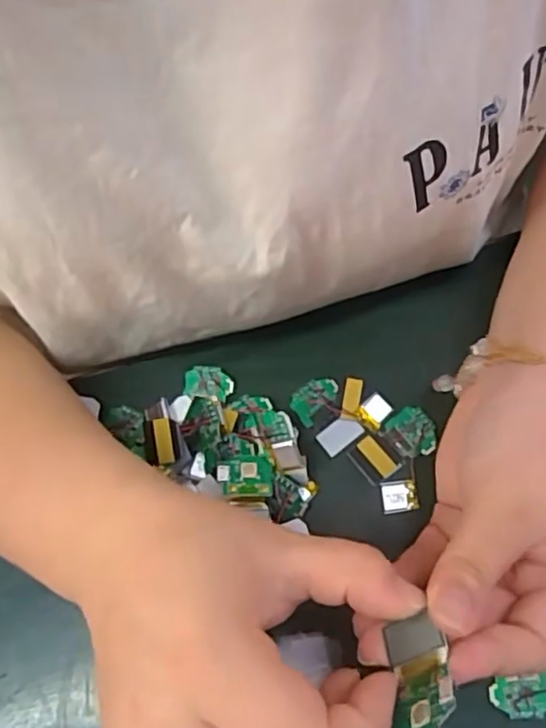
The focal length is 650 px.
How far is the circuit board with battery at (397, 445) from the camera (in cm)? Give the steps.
Endpoints: (359, 471), (431, 419)
True span ≈ 4.4 cm
Apparent span = sqrt((431 - 359)^2 + (471 - 419)^2) = 89 px
Distance = focal length * true span / apparent span = 650 * 4.4 / 89 = 32.1 cm
